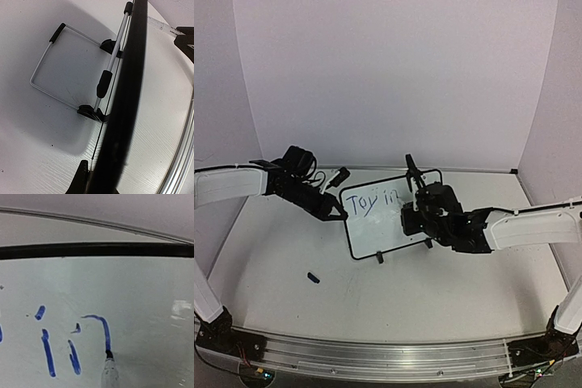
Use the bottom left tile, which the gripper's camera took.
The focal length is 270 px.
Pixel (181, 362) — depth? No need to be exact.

It's 0.14 m away.

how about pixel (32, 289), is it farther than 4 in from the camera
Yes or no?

Yes

